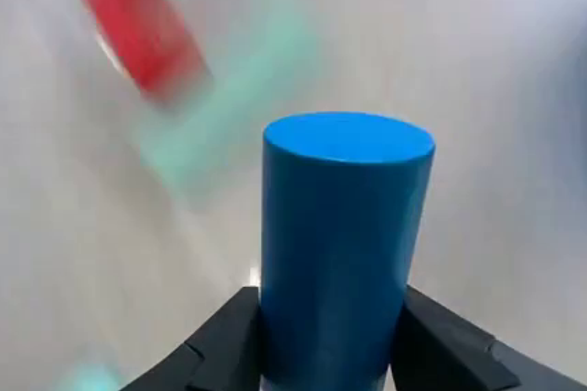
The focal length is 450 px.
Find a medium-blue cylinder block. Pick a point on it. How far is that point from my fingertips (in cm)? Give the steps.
Where the fingertips would meet: pixel (335, 309), depth ≈ 10.9 cm
Medium-blue cylinder block: pixel (347, 159), depth ≈ 6.6 cm
Forward = object depth - fingertip depth = 6.6 - 10.9 = -4.3 cm
Right of the fingertips ≈ -0.2 cm
Down from the fingertips ≈ -2.9 cm
Distance = sqrt(forward^2 + right^2 + down^2) = sqrt((-4.3)^2 + (-0.2)^2 + (-2.9)^2) = 5.2 cm
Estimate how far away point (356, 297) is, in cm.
7.7
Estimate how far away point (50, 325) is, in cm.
20.0
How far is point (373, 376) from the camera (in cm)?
8.9
